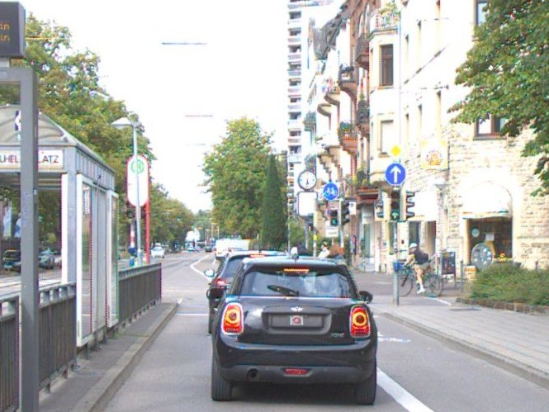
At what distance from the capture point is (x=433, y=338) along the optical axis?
77.6 feet

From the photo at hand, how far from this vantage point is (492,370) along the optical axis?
17.6 meters

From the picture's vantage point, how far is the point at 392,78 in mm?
63646

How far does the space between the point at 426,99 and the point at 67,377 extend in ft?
140

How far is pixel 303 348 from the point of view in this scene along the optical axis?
12756mm

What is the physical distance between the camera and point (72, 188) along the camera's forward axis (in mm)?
15161

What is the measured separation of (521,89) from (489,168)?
63.7 feet

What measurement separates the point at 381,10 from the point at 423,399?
5794cm

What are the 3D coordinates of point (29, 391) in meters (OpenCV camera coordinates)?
(-1.95, 1.41, 10.65)

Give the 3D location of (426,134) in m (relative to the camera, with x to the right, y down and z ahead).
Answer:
(6.31, -2.84, 55.27)

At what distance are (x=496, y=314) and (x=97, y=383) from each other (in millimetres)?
15537

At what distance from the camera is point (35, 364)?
1065 centimetres

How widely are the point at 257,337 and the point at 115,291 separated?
6607 mm

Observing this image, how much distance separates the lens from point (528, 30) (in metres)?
30.3

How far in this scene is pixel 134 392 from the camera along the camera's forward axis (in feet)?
45.9

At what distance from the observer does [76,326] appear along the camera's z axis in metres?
14.7

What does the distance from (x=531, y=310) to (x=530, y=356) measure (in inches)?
385

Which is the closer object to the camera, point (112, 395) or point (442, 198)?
point (112, 395)

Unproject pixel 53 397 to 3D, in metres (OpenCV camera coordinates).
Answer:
(-2.02, 1.67, 12.20)
